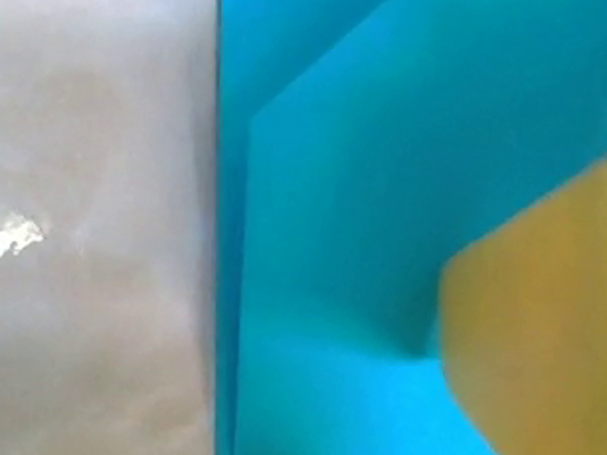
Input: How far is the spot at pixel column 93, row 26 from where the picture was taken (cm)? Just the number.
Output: 7.9
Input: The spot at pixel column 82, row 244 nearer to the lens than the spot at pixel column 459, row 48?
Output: Yes
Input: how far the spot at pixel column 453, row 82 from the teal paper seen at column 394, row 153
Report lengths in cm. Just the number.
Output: 1.6
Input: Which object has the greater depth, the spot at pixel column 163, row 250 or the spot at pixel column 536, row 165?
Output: spot at pixel column 536, row 165
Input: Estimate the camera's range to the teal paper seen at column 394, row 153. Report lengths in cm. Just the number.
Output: 10.2
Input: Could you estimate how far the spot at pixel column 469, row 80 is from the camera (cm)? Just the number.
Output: 11.1
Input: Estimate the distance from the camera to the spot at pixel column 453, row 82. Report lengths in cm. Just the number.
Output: 10.9
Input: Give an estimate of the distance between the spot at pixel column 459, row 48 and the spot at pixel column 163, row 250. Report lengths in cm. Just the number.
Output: 5.3
